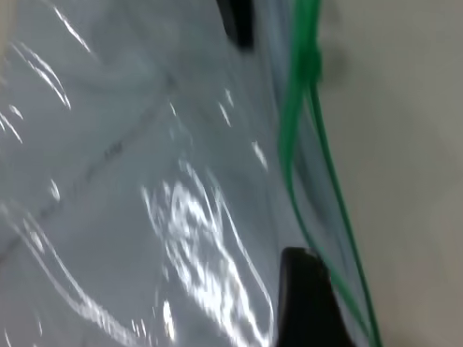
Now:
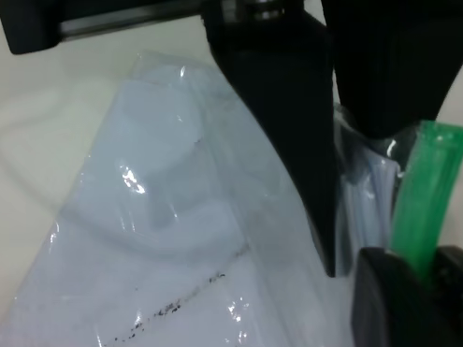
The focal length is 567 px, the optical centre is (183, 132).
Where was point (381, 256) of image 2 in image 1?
on the gripper
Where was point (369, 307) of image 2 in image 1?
on the gripper
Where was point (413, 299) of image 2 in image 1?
on the gripper
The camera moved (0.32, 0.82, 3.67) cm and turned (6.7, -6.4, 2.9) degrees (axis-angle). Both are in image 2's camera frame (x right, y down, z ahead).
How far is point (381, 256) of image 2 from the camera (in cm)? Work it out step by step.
In image 1: it moves with the camera, so can't triangulate
Depth by eye ~ 11.7 cm
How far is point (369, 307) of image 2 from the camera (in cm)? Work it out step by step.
In image 1: it moves with the camera, so can't triangulate
Depth by eye ~ 10.6 cm
